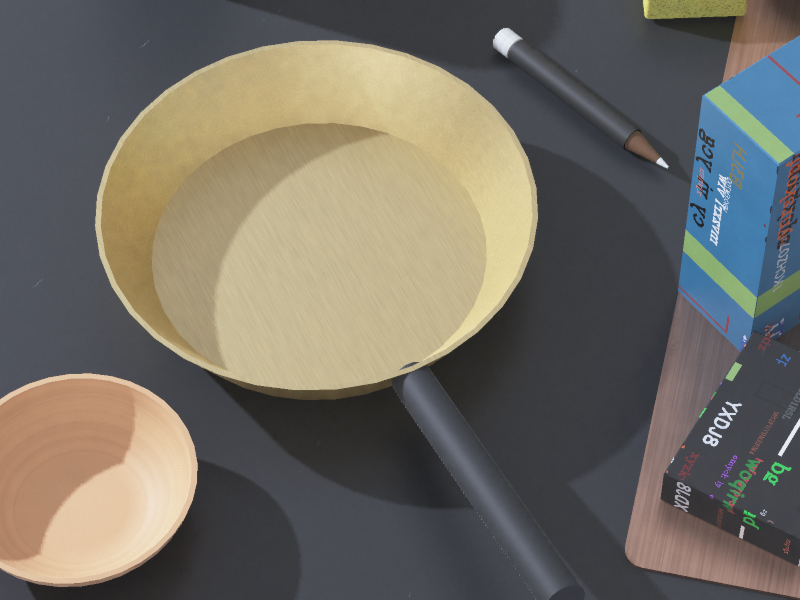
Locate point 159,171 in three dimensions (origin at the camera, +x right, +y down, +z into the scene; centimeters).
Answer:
(-13.5, -7.2, 149.0)

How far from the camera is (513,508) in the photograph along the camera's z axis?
4.278 ft

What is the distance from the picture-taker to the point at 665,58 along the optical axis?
1.56 metres

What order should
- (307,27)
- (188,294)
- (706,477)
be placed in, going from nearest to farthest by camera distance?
(706,477) → (188,294) → (307,27)

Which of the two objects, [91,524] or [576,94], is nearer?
[91,524]

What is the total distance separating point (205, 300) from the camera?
1455 millimetres

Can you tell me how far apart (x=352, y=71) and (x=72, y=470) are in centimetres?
29.0

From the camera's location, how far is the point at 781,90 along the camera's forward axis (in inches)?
52.12

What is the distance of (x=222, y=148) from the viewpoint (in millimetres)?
1517

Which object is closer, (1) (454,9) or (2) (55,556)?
(2) (55,556)

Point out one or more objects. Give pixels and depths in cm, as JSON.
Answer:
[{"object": "pan", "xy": [331, 241], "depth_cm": 147.8}]

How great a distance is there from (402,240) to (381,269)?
0.02 meters

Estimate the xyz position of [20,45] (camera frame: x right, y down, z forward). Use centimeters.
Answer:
(-22.4, -15.0, 157.1)

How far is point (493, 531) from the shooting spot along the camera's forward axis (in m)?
1.31

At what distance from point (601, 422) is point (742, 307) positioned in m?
0.10

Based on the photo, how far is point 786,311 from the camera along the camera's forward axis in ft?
4.67

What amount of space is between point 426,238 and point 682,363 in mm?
161

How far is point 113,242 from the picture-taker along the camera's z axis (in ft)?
4.72
